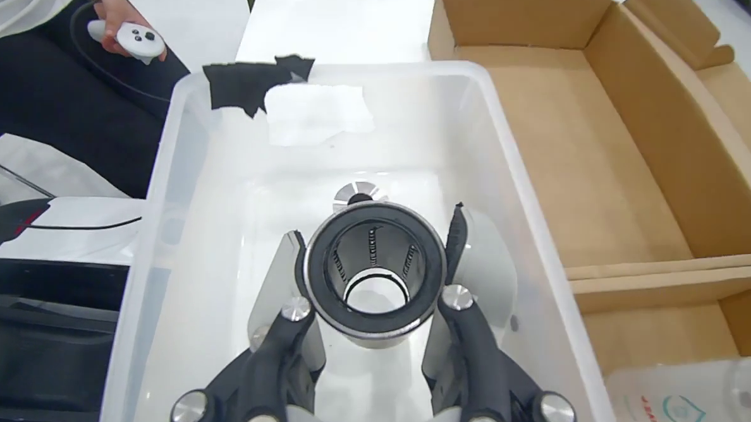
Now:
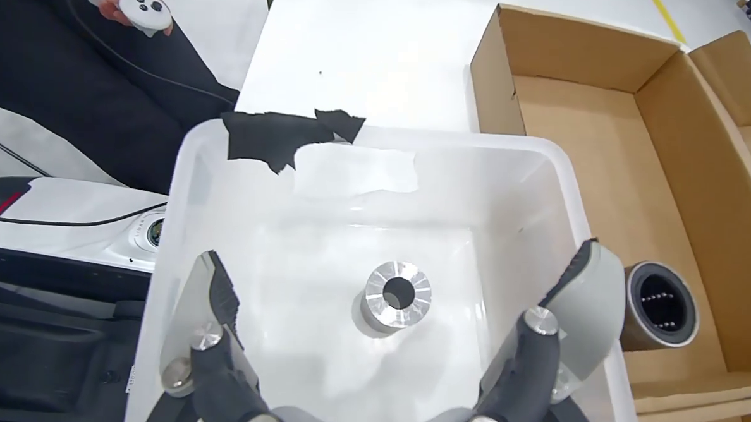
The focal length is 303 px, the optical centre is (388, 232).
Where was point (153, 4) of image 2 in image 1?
[147, 34]
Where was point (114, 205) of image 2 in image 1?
[128, 212]
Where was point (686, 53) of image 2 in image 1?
[620, 3]
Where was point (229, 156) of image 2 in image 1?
[213, 106]
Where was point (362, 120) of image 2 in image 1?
[312, 60]
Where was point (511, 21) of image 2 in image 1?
out of view
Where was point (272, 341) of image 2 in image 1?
[264, 271]
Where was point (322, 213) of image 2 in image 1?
[302, 167]
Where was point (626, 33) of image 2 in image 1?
out of view
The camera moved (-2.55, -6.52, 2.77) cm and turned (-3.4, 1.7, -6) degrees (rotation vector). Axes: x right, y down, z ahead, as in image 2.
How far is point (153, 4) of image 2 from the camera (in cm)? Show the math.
Same point in image 1: (147, 34)
Lens distortion: too large to triangulate
Depth ≈ 41.9 cm
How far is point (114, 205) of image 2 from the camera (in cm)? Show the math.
Same point in image 1: (128, 212)
Lens distortion: too large to triangulate
Depth ≈ 45.7 cm
